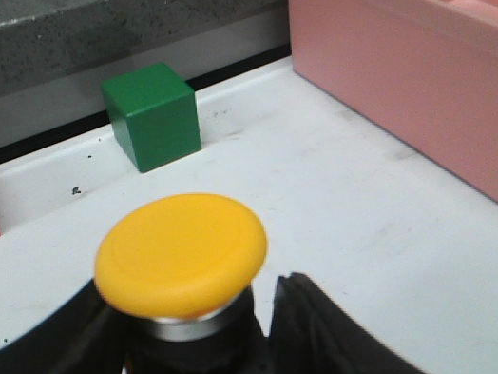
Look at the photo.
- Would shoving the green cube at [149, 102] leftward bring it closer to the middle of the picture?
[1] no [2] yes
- 1
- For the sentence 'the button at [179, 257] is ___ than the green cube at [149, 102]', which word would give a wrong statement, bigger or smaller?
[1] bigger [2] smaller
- 1
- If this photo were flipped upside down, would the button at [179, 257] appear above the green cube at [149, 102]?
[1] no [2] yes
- 2
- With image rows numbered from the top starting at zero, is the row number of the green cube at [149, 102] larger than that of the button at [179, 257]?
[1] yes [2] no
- 2
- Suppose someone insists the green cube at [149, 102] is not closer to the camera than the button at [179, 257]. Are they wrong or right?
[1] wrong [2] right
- 2
